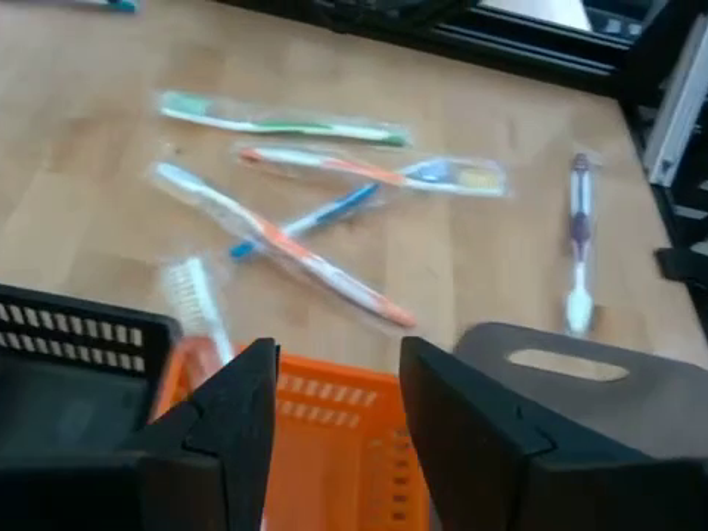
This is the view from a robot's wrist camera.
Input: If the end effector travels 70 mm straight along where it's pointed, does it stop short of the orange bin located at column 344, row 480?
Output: Yes
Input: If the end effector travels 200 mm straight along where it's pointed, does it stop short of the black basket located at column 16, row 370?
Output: No
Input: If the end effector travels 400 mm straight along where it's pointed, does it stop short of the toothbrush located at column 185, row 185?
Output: No
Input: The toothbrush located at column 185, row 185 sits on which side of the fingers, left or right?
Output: Should be left.
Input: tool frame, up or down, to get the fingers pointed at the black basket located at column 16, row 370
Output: Move down.
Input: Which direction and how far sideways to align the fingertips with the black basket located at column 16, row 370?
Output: 0.148 m to the left or so.
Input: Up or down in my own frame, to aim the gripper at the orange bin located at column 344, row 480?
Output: Move down.
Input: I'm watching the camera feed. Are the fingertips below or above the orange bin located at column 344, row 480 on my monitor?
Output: The fingertips appear above the orange bin located at column 344, row 480 in the picture.
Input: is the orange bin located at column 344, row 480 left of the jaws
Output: No
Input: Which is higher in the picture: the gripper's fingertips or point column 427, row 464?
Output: The gripper's fingertips are higher in the picture.
